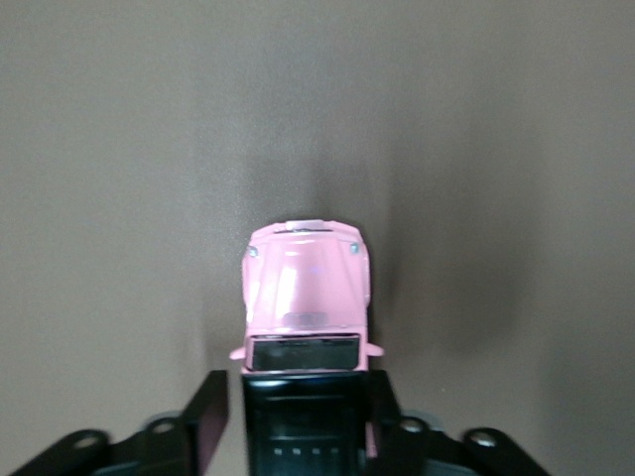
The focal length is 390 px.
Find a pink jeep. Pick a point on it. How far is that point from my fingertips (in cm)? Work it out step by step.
Where the fingertips would meet: pixel (296, 387), depth ≈ 16.4 cm
Pink jeep: pixel (305, 268), depth ≈ 13.6 cm
Forward = object depth - fingertip depth = 13.6 - 16.4 = -2.8 cm
Right of the fingertips ≈ 0.5 cm
Down from the fingertips ≈ -5.3 cm
Total distance = √(forward² + right² + down²) = √((-2.8)² + 0.5² + (-5.3)²) = 6.0 cm
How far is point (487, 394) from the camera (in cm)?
16.3
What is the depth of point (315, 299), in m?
0.135
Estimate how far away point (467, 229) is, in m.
0.159
